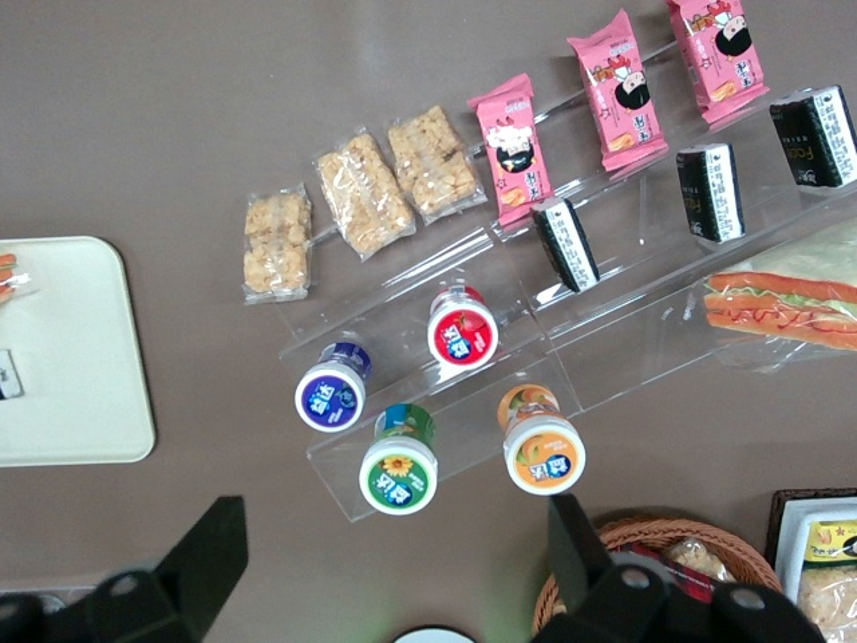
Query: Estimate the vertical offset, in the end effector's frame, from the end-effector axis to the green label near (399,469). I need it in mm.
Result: down by 75
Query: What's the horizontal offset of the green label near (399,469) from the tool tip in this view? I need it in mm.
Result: left by 16
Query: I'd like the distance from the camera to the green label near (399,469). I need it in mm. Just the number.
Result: 360
